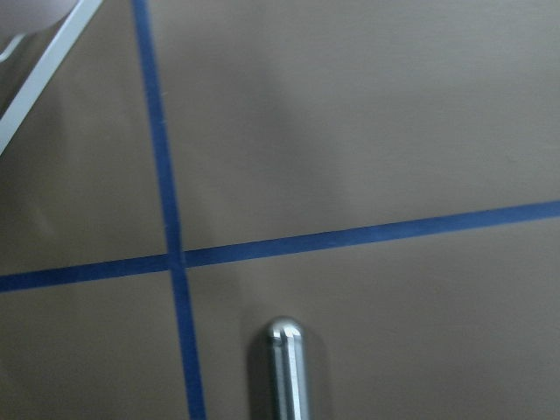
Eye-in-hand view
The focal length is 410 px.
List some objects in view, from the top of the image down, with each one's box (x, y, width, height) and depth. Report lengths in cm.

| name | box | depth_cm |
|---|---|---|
| silver metal rod | [0, 0, 104, 155] | 23.8 |
| silver metal rod | [268, 318, 43, 102] | 22.5 |

